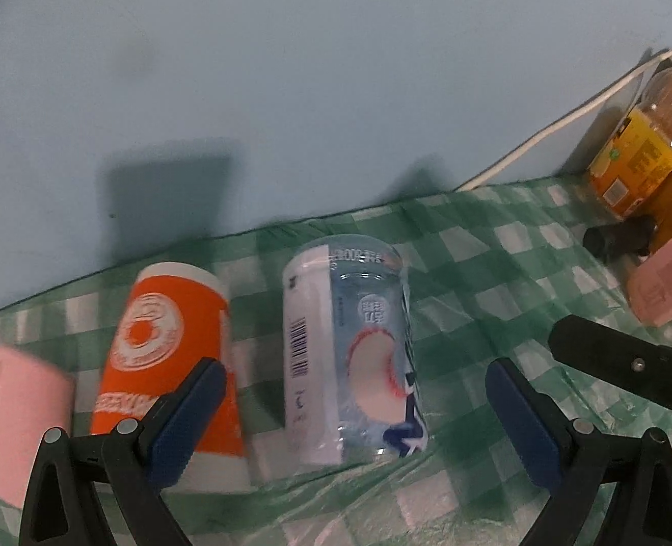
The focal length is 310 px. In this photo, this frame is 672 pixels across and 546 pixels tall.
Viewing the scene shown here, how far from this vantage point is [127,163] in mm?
143

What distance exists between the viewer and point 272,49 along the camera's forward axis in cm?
12.1

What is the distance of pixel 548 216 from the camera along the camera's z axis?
0.272 metres

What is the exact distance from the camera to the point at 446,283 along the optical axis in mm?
225

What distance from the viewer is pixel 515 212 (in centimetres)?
26.7

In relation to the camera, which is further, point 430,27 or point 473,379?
point 473,379

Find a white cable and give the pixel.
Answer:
[555,128]

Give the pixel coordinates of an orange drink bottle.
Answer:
[646,148]

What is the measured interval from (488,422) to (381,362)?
0.378 feet

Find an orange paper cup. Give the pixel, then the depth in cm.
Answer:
(167, 347), 11.9 cm

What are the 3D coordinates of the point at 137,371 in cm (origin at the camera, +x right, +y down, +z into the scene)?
(-8.3, 4.1, 10.7)

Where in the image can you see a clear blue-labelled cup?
(351, 357)

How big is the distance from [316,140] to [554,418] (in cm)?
18.7

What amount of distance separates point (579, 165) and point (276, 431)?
1.500 ft

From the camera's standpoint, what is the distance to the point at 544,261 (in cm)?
24.3

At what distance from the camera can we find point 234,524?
0.434ft

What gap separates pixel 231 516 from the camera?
0.442ft

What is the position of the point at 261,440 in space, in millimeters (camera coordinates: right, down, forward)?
(-45, 98, 161)

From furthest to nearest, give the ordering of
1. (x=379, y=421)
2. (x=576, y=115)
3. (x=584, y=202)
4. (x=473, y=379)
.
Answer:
(x=584, y=202)
(x=576, y=115)
(x=473, y=379)
(x=379, y=421)

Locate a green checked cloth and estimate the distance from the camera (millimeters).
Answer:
(483, 291), 224 millimeters

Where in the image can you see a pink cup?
(20, 413)

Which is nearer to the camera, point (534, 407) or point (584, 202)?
point (534, 407)

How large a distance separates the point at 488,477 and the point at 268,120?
26.2 cm
